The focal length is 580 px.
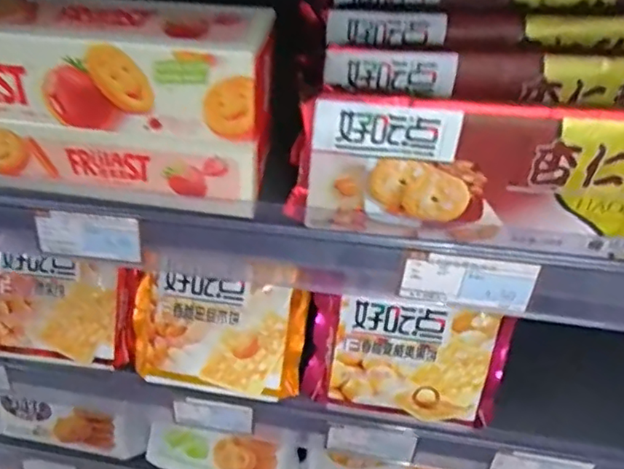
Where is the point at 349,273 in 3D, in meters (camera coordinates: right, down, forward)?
(0.022, 0.025, 0.388)

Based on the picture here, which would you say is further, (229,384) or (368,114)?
(229,384)

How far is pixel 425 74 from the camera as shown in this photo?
1.191 feet

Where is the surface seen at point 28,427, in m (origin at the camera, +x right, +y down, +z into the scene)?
(-0.346, 0.237, 0.661)

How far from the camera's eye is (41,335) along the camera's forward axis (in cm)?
50.1

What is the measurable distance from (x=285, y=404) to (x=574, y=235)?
0.275 meters

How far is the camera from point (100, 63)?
298mm

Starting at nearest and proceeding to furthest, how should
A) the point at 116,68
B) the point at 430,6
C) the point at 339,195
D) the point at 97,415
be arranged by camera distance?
the point at 116,68, the point at 339,195, the point at 430,6, the point at 97,415

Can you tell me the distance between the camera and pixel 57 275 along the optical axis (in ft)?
1.605

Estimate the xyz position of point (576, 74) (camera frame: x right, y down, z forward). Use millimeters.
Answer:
(147, -91, 365)

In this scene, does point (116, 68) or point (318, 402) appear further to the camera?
point (318, 402)

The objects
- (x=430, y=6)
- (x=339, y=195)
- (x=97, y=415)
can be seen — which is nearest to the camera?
(x=339, y=195)

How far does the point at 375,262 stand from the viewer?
0.378 meters

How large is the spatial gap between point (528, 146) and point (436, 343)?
0.201 metres

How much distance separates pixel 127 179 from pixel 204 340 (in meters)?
0.185

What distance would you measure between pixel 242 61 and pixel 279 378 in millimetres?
295

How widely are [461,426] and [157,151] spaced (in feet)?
1.134

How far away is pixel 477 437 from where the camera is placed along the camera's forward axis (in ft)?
1.701

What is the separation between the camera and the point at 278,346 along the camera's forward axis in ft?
1.610

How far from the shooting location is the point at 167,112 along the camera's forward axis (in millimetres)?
318

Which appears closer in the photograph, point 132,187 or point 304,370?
point 132,187

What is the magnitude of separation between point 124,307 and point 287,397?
166 millimetres

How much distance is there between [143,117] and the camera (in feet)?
1.050
